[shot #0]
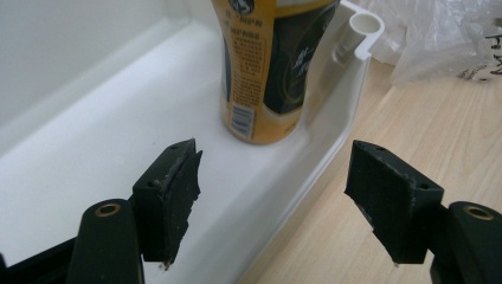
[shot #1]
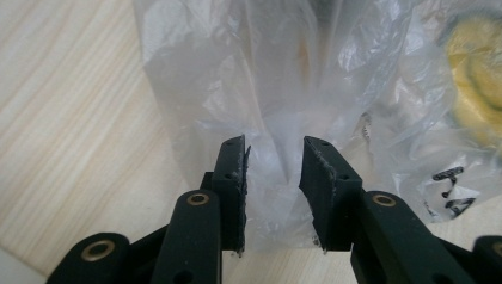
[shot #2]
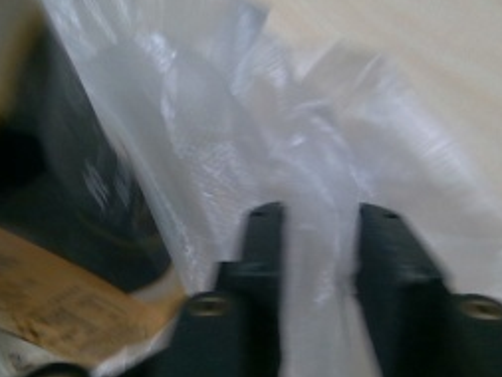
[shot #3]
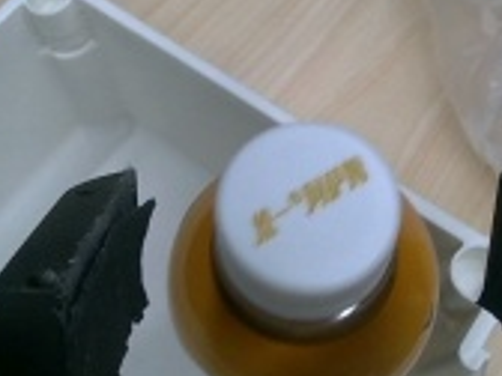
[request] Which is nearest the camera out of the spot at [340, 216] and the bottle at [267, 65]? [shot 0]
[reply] the bottle at [267, 65]
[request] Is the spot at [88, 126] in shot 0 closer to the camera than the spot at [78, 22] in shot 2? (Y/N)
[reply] Y
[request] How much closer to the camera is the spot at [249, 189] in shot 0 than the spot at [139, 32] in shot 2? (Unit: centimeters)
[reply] 4.2 cm
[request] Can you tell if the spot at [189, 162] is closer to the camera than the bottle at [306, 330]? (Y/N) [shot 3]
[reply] N
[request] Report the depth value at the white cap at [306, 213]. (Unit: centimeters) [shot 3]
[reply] 10.1 cm
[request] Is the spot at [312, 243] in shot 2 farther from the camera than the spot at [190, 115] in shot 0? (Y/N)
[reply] N
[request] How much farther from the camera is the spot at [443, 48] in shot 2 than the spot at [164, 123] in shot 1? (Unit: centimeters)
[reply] 2.9 cm
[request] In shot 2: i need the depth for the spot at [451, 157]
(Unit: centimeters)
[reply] 16.9 cm
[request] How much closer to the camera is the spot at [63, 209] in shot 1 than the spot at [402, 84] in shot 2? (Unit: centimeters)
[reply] 3.3 cm
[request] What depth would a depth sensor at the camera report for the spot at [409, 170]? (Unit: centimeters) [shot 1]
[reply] 13.6 cm
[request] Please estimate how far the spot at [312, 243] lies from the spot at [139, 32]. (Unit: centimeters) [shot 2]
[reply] 14.0 cm
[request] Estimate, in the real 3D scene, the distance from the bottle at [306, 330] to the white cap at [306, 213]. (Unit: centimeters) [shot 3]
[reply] 2.4 cm
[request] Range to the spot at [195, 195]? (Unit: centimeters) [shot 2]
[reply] 17.2 cm
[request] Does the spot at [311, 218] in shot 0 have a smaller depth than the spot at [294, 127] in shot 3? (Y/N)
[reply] N
